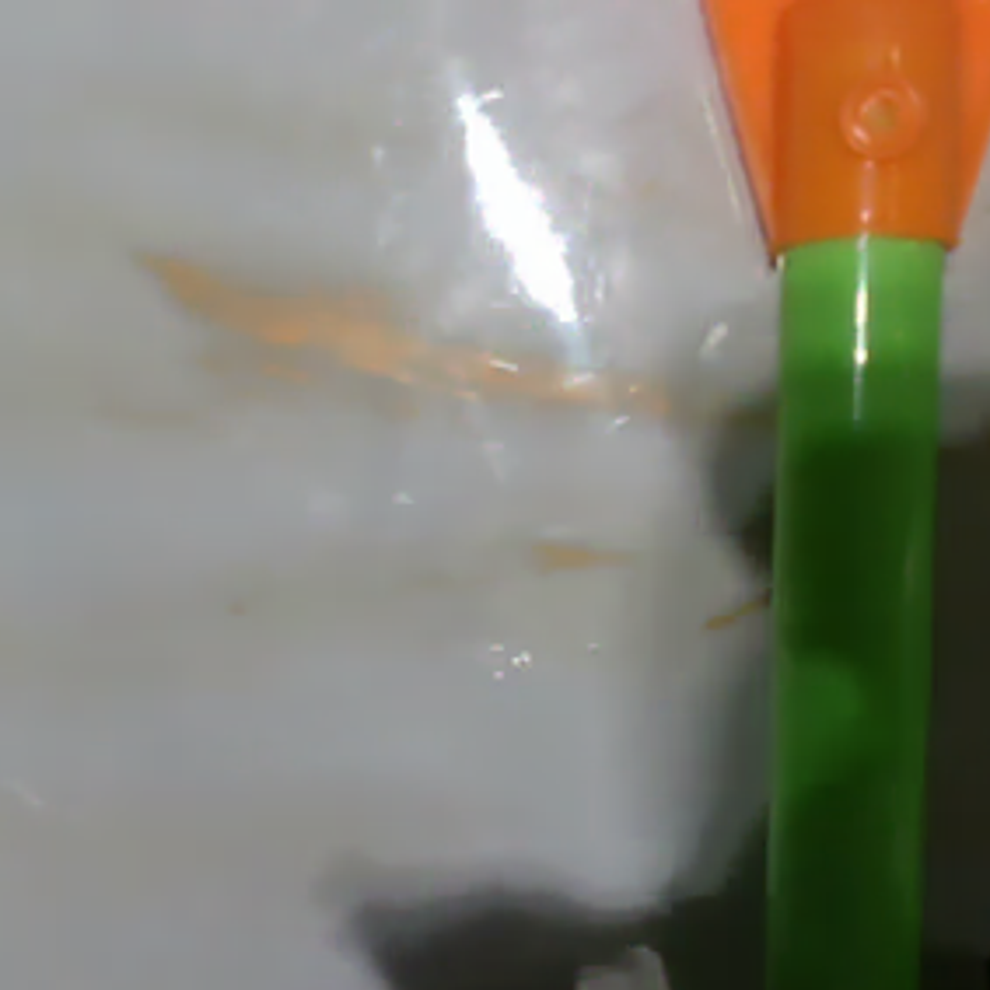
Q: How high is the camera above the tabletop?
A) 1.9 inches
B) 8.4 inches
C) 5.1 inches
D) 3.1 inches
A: B)
